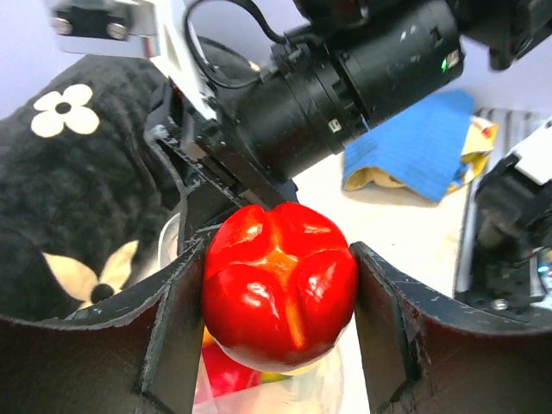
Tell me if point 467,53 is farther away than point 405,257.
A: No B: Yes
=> B
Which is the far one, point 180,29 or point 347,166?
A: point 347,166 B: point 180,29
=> A
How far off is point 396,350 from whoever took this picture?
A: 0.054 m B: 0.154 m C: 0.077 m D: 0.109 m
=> C
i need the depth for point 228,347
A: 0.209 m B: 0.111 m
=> B
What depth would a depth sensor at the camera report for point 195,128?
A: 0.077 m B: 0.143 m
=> B
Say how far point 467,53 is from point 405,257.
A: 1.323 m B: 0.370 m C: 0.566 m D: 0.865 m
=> B
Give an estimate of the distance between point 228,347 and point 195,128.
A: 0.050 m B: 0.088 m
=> B
